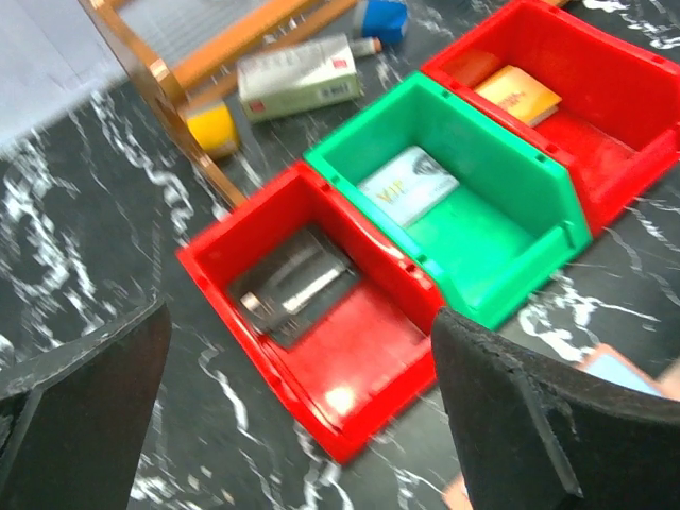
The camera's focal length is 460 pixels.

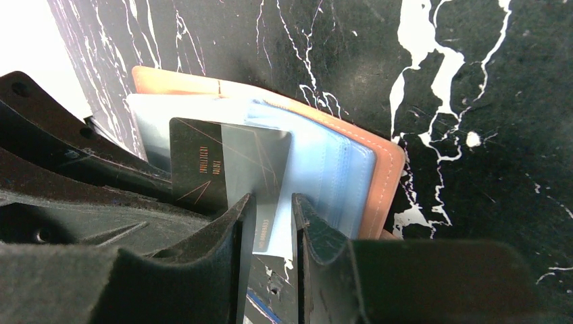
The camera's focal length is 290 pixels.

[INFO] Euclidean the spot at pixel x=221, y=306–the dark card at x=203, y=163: 0.076 m
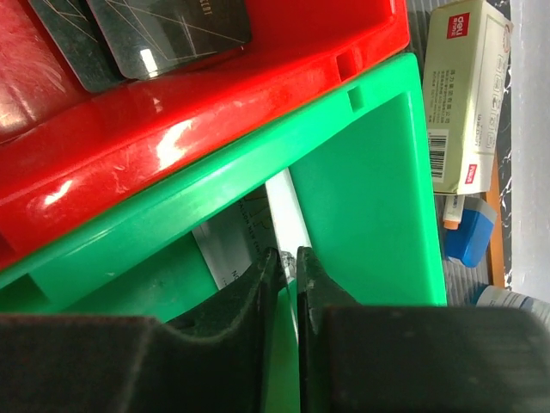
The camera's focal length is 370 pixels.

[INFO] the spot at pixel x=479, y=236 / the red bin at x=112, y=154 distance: 0.288 m
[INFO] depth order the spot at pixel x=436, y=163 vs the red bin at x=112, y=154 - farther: the spot at pixel x=436, y=163
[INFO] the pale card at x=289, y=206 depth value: 0.189 m
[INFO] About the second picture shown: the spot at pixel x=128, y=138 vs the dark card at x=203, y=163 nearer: the dark card at x=203, y=163
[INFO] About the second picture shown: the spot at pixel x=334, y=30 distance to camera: 0.105 m
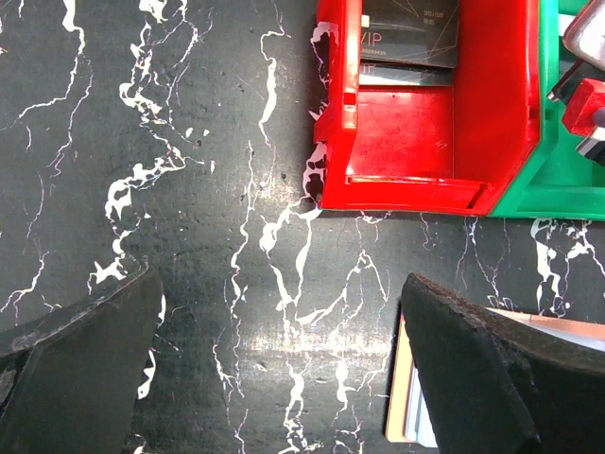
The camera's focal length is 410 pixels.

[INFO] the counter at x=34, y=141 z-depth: 0.265 m
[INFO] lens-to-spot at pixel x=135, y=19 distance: 0.280 m
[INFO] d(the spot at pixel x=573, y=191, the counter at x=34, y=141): 0.365 m
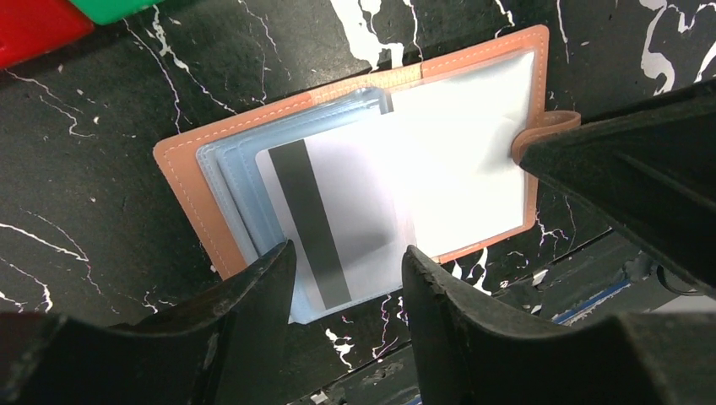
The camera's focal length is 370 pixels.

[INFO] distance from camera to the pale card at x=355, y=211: 0.155 m
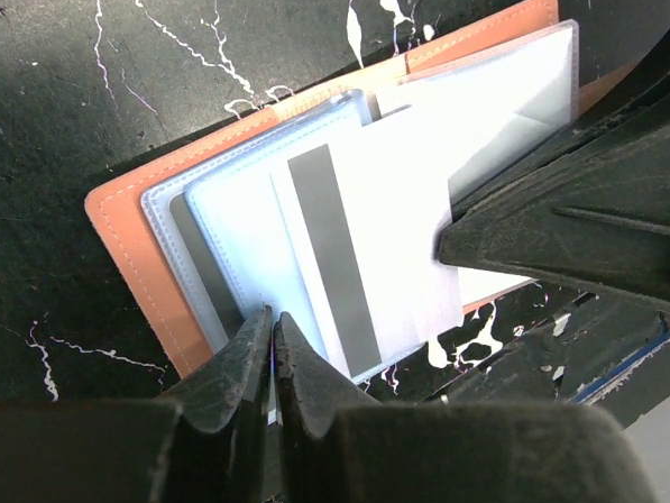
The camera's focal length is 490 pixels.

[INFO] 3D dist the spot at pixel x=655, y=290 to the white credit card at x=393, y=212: 0.081 m
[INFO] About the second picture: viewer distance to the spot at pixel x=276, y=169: 0.141 m
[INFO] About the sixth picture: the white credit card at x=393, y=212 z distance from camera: 0.156 m
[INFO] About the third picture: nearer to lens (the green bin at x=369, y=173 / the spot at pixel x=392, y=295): the green bin at x=369, y=173
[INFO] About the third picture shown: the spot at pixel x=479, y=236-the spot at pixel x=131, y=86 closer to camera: the spot at pixel x=131, y=86
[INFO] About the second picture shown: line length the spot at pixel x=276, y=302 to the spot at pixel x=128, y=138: 0.300 m
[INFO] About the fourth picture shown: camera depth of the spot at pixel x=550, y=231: 0.332 m
